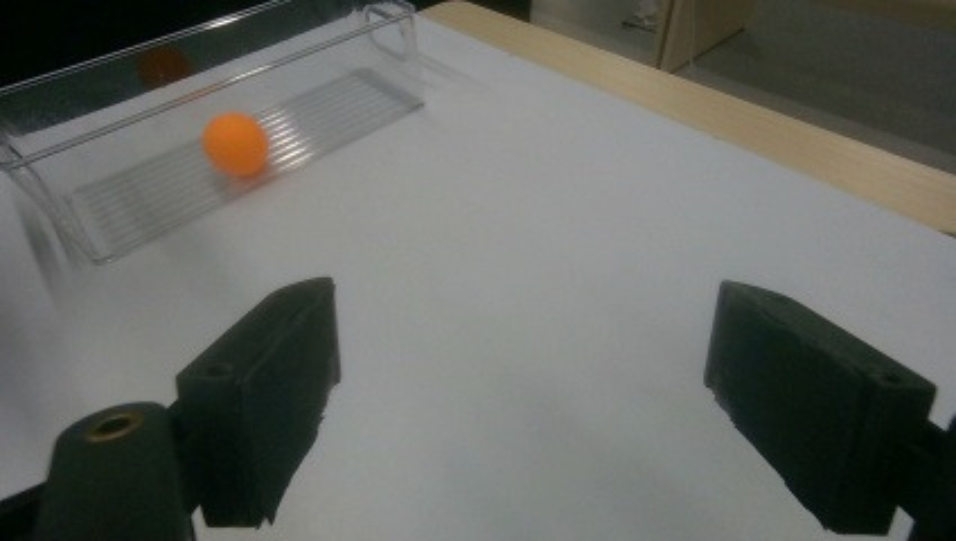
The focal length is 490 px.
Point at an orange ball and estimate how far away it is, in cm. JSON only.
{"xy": [233, 136], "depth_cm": 30.5}
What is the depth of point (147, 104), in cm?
34.2
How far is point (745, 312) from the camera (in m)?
0.085
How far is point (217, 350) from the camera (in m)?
0.069
